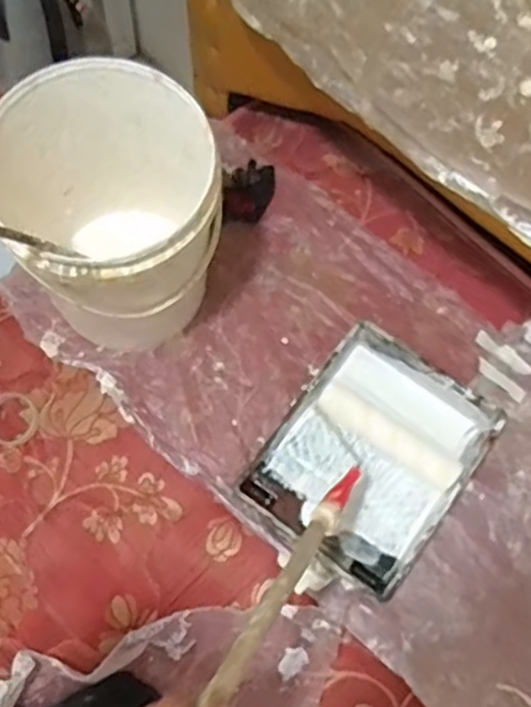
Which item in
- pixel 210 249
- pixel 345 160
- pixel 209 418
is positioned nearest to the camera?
pixel 210 249

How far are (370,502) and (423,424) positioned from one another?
0.15 metres

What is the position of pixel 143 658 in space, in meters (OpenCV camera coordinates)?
(-0.183, 0.456, 0.991)

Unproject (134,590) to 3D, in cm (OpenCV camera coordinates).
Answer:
(-20.3, 36.7, 102.8)

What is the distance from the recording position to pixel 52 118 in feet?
3.08

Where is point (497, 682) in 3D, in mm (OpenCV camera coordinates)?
(329, 466, 960)

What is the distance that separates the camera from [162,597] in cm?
102.5

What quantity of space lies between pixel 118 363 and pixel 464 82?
2.146 feet

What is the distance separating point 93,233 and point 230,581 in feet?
2.05

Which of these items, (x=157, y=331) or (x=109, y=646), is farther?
(x=157, y=331)

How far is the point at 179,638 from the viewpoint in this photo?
3.258 ft

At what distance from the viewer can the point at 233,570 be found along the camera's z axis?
1.03 metres

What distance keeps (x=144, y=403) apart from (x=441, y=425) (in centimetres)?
47.4

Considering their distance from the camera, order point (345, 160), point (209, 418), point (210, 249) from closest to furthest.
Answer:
point (210, 249) < point (209, 418) < point (345, 160)

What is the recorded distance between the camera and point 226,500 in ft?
3.44

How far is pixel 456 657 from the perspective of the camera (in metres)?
0.97

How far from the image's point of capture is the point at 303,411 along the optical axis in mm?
1066

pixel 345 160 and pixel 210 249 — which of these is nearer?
pixel 210 249

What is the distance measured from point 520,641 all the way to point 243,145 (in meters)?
0.95

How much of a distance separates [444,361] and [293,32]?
0.56m

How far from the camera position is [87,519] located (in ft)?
3.42

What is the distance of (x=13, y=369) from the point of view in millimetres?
1095

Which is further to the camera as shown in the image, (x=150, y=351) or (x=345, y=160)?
(x=345, y=160)
